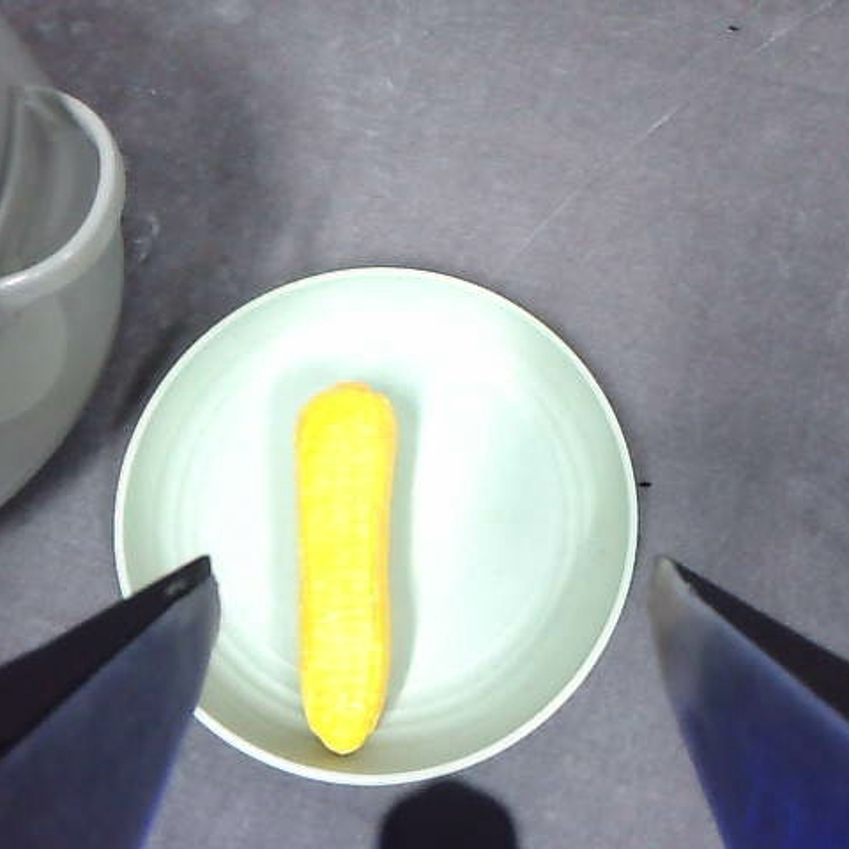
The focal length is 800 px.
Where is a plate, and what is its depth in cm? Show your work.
Location: (529, 512)
Edge pixels: (249, 302), (514, 743)
Apparent size = √((514 − 249)² + (743 − 302)²) = 514 px
Real size ≈ 20.1 cm
Depth = focal length × real size ÷ apparent size = 800 × 20.1 ÷ 514 = 31.3 cm
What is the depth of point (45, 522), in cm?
33.0
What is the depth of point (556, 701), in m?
0.290
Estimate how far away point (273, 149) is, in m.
0.385
